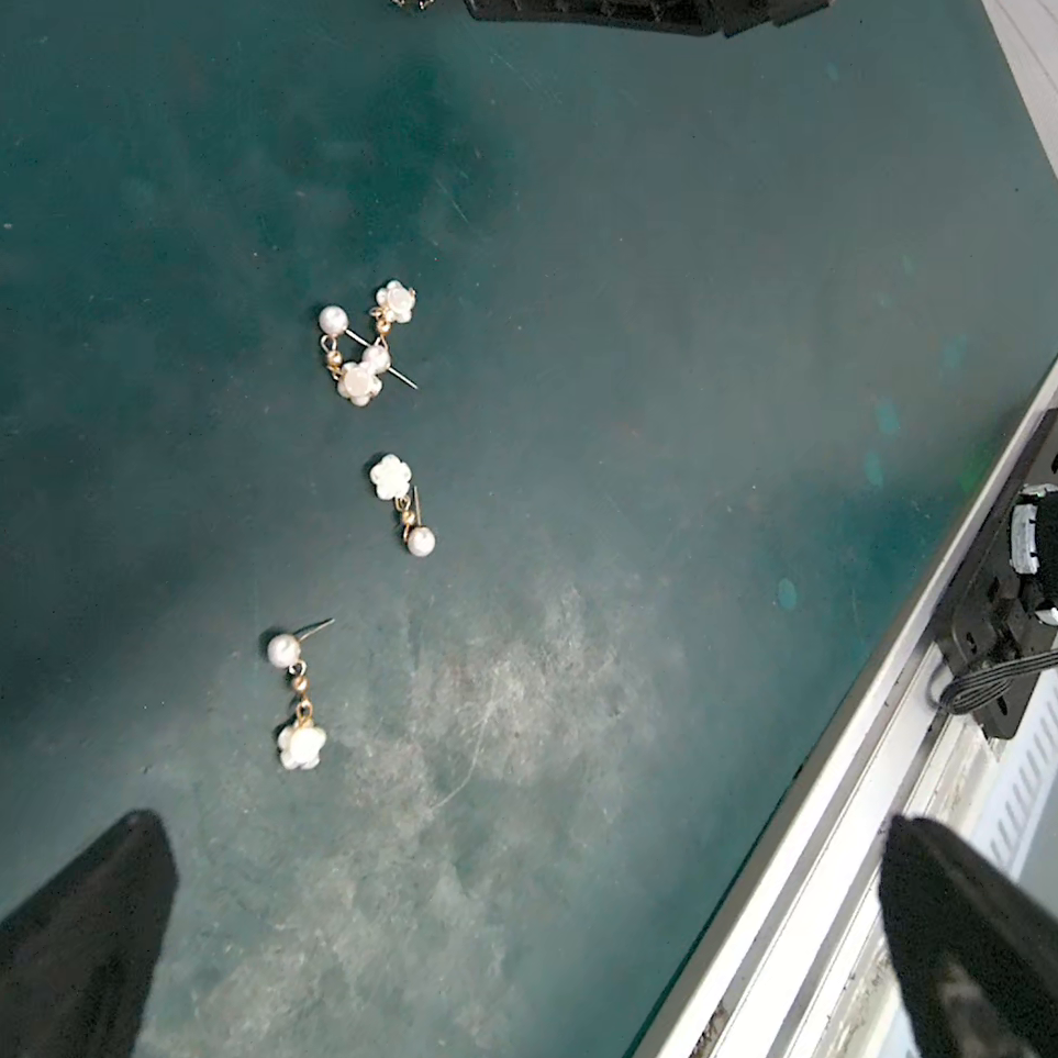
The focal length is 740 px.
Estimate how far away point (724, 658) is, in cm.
27.9
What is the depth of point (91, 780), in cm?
16.6
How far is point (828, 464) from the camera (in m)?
0.331
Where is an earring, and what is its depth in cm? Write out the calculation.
Pixel: (390, 477)
Edge pixels: (384, 456), (421, 556)
Apparent size = sqrt((421 - 384)**2 + (556 - 456)**2) = 107 px
Actual size ~ 2.9 cm
Distance = focal length * actual size / apparent size = 740 * 2.9 / 107 = 20.1 cm
